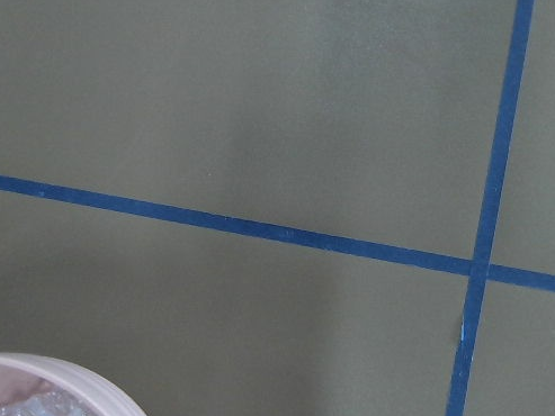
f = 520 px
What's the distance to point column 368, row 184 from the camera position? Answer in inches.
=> 13.0 inches
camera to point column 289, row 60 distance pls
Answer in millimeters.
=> 341 millimeters
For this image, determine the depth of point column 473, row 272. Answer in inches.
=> 12.6 inches
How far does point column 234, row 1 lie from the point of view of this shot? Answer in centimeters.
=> 34.7 centimeters
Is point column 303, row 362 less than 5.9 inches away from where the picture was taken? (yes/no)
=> no
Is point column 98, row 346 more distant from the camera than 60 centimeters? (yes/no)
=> no
